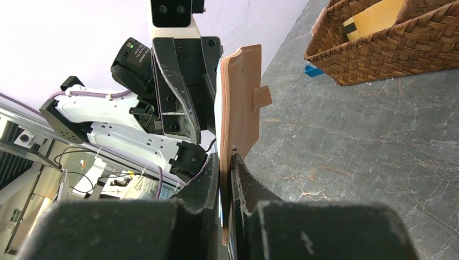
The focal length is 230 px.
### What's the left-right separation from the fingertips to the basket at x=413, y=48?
7.3 inches right, more or less.

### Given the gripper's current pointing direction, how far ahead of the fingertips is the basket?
4.9 inches forward.

